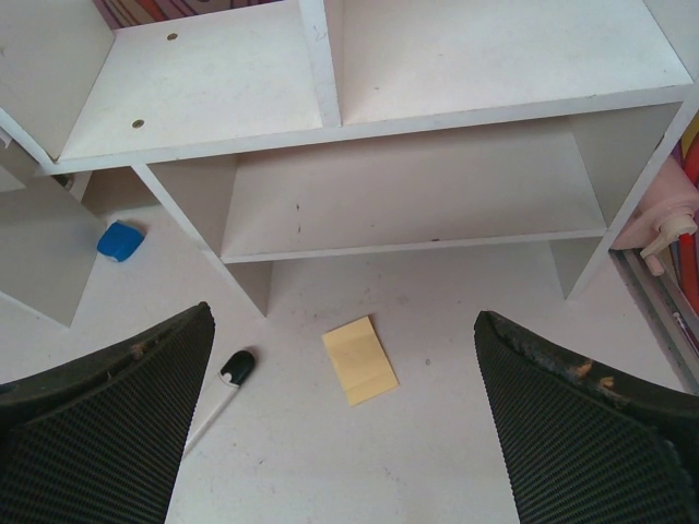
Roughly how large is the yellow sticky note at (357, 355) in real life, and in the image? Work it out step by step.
Actual size ≈ 7.4 cm
Edge pixels: (345, 326), (374, 395)
Size in pixels = √((374 − 345)² + (395 − 326)²) = 75 px
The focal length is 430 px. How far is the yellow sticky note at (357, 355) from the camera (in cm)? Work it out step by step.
Distance from the camera = focal length × actual size ÷ size in pixels = 430 × 7.4 ÷ 75 = 42.4 cm
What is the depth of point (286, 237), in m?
0.370
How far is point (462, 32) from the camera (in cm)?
27.0
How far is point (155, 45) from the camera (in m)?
0.324
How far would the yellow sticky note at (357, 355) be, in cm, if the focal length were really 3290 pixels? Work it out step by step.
Distance from the camera = focal length × actual size ÷ size in pixels = 3290 × 7.4 ÷ 75 = 324.6 cm
